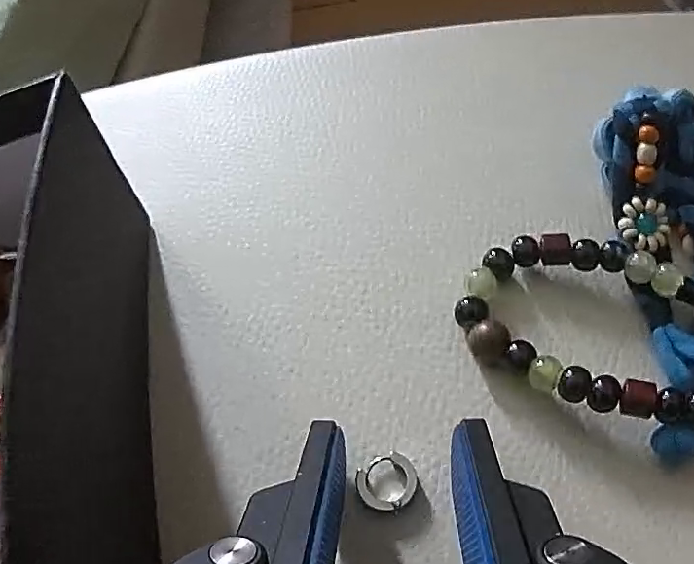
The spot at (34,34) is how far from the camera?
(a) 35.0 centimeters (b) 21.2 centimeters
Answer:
(a)
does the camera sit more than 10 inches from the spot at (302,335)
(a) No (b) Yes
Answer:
(a)
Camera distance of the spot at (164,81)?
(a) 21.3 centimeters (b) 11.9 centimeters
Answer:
(a)
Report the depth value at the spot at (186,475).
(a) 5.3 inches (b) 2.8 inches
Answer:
(a)
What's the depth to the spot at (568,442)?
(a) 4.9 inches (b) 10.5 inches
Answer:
(a)
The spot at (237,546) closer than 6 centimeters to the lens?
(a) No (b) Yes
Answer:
(a)
